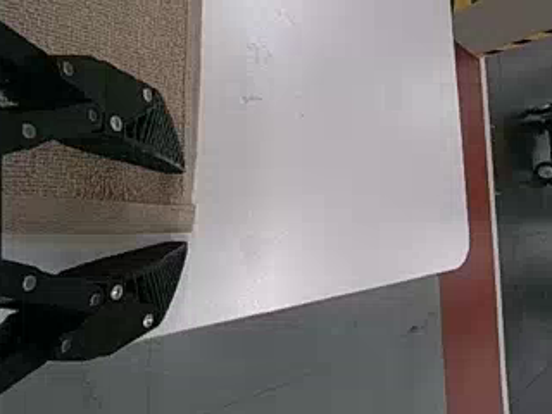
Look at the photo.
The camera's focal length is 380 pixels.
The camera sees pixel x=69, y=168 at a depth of 18.6 cm.
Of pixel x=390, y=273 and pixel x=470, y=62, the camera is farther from pixel x=470, y=62.
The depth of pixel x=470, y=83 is 251.3 cm.
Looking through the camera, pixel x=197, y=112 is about 22.4 cm away.
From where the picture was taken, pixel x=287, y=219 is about 26.1 cm away.
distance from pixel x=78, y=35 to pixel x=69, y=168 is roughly 6.4 cm
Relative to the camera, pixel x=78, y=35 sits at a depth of 18.7 cm.
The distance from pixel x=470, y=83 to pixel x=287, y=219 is 277.9 cm.
